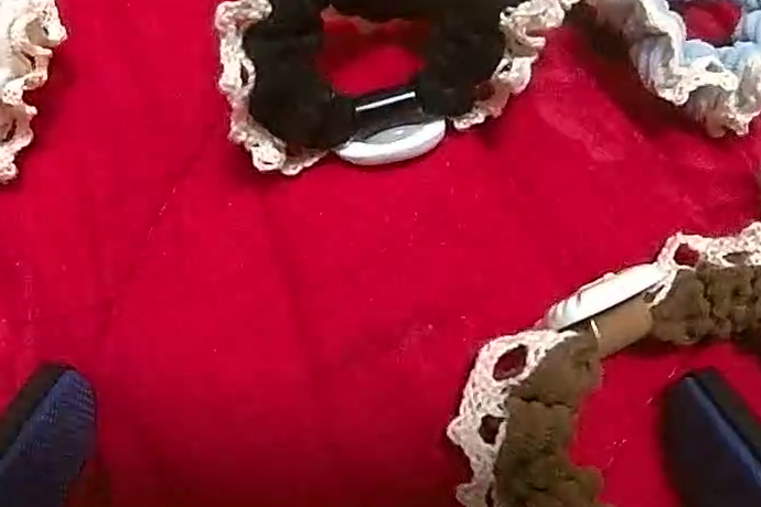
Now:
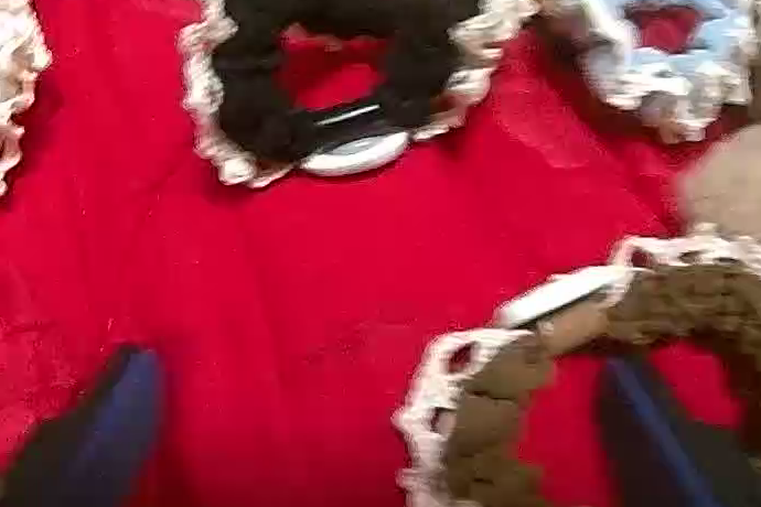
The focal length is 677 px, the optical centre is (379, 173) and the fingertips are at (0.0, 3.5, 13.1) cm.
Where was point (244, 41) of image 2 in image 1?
[279, 20]
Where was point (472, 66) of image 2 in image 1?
[517, 54]
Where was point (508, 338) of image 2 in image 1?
[557, 340]
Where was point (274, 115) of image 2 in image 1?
[308, 99]
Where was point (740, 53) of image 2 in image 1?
out of view
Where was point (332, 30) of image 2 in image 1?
[364, 11]
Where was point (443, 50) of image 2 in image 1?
[487, 36]
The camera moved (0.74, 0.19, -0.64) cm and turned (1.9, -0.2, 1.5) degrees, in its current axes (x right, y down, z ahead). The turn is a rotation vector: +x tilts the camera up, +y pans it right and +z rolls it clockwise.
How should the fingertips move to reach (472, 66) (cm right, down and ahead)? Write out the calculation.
In image 1: (517, 54)
Lens distortion: small
Without the rotation = (517, 54) rotated by (-1.9, 0.2, -1.5) degrees = (516, 73)
Shift in x = 516 - 472 = 44 px
Pixels from centre = 516 - 379 = 137 px
Depth = (focal length * move right - pixels from centre * move ahead) / shift = (677 * 0.74 - 137 * (-0.64)) / 44 = (500.98 - (-87.68)) / 44 = 588.66 / 44 = 13.4 cm
Right of the camera = (x - centre x) * depth / focal length = (472 - 379) * 13.4 / 677 = 1.8 cm
Down from the camera = (y - centre y) * depth / focal length = (66 - 173) * 13.4 / 677 = -2.1 cm
Offset = (right, down, depth) - fingertips = (1.8, -2.1, 13.4) - (0.0, 3.5, 13.1) = (1.8, -5.6, 0.3) cm
If I closed now, would that point be between the fingertips? no
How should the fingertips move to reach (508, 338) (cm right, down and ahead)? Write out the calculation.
In image 1: (557, 340)
Lens distortion: small
Without the rotation = (557, 340) rotated by (-1.9, 0.2, -1.5) degrees = (566, 359)
Shift in x = 566 - 508 = 58 px
Pixels from centre = 566 - 379 = 187 px
Depth = (focal length * move right - pixels from centre * move ahead) / shift = (677 * 0.74 - 187 * (-0.64)) / 58 = (500.98 - (-119.68)) / 58 = 620.66 / 58 = 10.7 cm
Right of the camera = (x - centre x) * depth / focal length = (508 - 379) * 10.7 / 677 = 2.0 cm
Down from the camera = (y - centre y) * depth / focal length = (338 - 173) * 10.7 / 677 = 2.6 cm
Offset = (right, down, depth) - fingertips = (2.0, 2.6, 10.7) - (0.0, 3.5, 13.1) = (2.0, -0.9, -2.4) cm
If I closed now, would that point be between the fingertips? maybe
